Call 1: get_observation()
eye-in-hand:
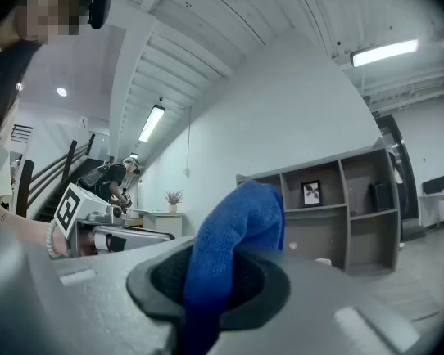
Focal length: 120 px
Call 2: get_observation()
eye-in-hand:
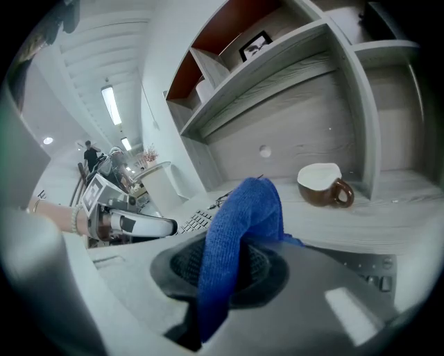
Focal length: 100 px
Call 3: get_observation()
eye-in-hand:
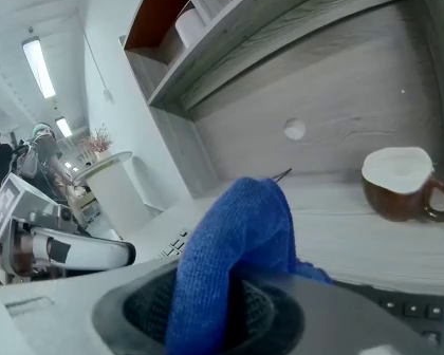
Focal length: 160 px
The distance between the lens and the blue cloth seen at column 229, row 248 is 3 in.
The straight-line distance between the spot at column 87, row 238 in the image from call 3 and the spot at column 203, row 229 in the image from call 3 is 5 in.
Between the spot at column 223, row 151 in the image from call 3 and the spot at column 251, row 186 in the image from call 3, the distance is 17 in.
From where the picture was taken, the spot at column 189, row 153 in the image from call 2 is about 20 in away.
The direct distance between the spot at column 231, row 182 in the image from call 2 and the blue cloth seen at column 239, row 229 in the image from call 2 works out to 19 in.
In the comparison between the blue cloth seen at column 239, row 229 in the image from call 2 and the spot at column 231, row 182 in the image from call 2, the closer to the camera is the blue cloth seen at column 239, row 229 in the image from call 2.
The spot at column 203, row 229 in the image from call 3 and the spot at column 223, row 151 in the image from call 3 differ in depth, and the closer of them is the spot at column 203, row 229 in the image from call 3.
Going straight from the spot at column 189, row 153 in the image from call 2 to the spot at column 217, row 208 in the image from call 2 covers 13 in.
